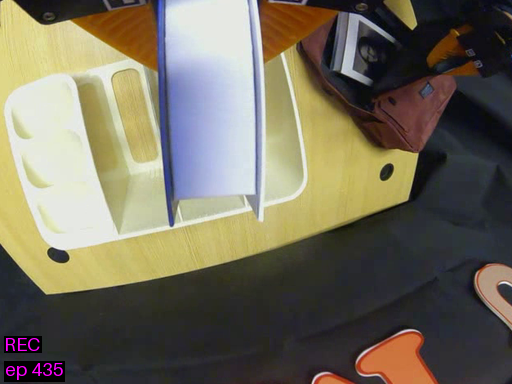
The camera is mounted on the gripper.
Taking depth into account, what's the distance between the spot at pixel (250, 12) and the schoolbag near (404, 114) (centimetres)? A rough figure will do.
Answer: About 47 cm
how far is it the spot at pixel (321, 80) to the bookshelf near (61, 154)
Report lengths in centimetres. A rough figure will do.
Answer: About 44 cm
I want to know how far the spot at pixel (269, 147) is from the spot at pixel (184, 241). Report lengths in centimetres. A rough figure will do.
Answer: About 29 cm
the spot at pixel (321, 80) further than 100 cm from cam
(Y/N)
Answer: N
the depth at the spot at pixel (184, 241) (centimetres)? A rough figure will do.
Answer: About 53 cm
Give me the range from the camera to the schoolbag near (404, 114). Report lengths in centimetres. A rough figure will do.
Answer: About 44 cm
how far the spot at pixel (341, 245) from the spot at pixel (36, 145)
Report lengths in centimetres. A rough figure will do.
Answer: About 61 cm
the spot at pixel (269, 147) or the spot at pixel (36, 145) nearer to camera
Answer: The spot at pixel (36, 145)
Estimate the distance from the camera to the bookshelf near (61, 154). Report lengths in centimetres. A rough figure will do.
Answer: About 22 cm
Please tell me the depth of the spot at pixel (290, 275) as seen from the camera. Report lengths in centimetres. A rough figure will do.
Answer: About 50 cm
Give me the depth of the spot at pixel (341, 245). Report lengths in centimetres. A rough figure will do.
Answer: About 58 cm
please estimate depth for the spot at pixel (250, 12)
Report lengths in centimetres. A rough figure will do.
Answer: About 8 cm
